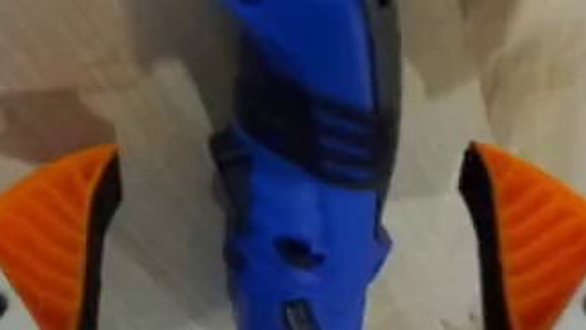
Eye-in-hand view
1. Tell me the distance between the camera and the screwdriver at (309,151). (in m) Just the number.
0.188
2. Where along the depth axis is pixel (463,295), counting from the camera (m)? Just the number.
0.307
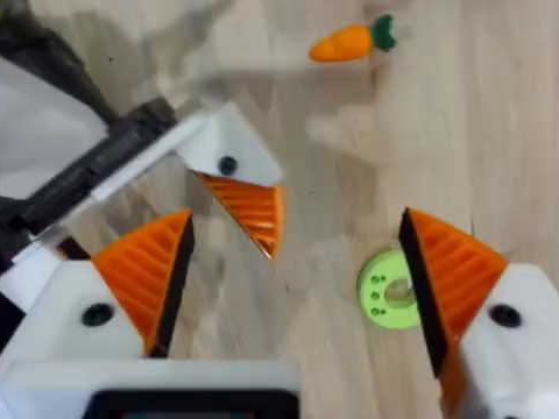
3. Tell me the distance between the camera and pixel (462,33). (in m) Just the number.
0.396
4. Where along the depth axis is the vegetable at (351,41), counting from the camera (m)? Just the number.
0.368
